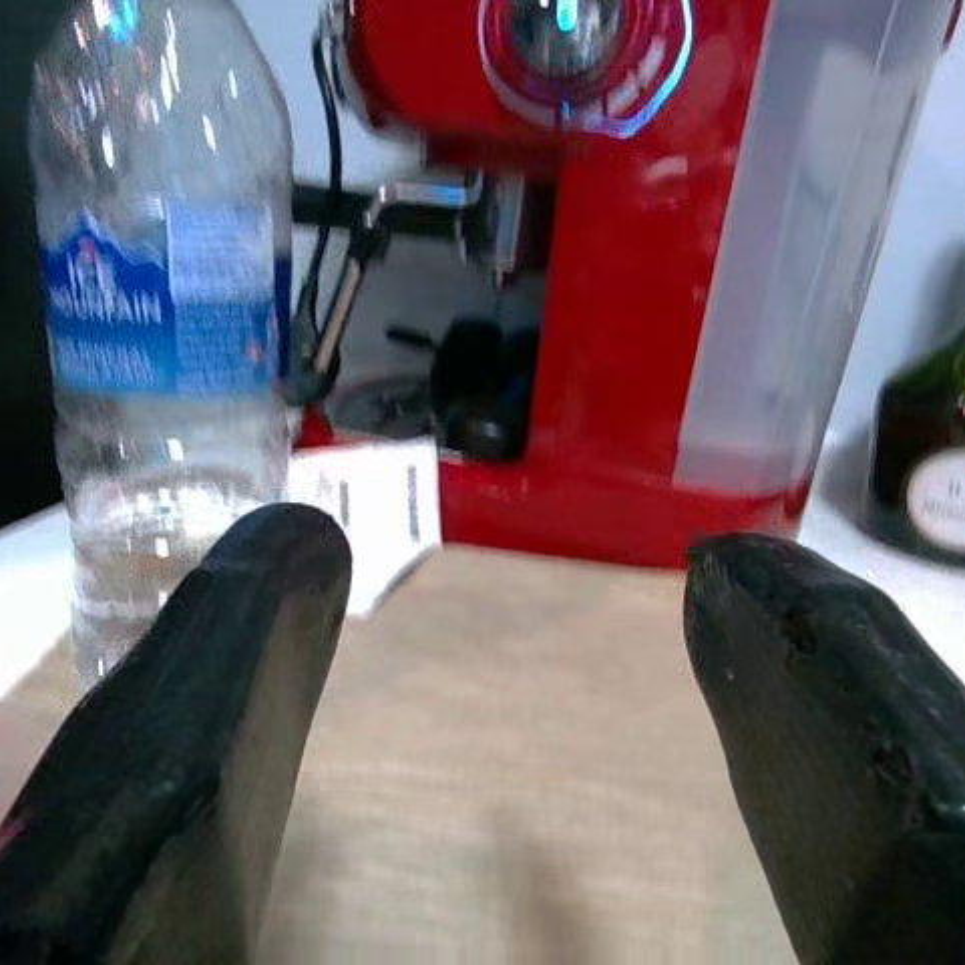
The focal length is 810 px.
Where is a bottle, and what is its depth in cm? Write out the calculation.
Pixel: (159, 135)
Edges: (51, 344), (285, 323)
Span in pixels = sqrt((285 - 51)^2 + (344 - 323)^2) = 235 px
Physical span: about 5.8 cm
Depth = focal length * physical span / span in pixels = 810 * 5.8 / 235 = 20.0 cm
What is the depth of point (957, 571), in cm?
44.0
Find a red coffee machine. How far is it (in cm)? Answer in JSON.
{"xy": [682, 161], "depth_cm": 31.9}
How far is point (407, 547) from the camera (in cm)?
35.1
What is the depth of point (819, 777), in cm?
7.0
